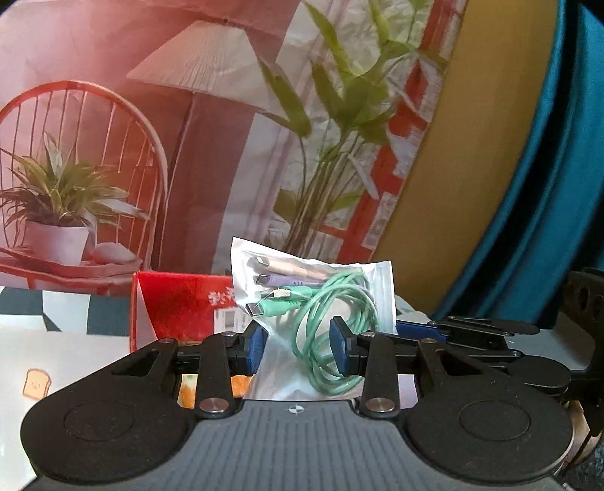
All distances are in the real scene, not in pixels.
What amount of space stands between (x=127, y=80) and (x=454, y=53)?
0.69 m

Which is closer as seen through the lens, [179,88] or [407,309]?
[179,88]

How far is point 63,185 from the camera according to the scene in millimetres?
336

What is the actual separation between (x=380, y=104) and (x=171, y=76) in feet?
1.27

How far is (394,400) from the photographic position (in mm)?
60

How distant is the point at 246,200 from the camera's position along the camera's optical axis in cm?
50.5

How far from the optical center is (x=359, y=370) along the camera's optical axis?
10.0 centimetres

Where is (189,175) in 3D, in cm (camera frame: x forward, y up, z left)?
(43.4, 13.0, 17.9)

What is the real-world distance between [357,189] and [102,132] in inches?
19.63

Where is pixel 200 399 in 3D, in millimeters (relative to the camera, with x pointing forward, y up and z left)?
(61, -36, 24)

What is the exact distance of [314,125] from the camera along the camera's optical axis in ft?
1.54

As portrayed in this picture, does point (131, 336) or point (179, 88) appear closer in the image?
point (131, 336)

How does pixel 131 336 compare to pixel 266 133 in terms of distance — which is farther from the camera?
pixel 266 133

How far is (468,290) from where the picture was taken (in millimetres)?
665

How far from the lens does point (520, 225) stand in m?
0.56

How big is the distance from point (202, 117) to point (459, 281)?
720mm

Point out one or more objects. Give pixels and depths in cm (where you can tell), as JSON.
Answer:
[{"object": "blue curtain", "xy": [547, 189]}, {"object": "open red strawberry box", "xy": [174, 306], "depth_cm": 31.0}, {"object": "patterned tablecloth", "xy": [57, 359]}]

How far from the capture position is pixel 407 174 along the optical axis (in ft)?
2.00
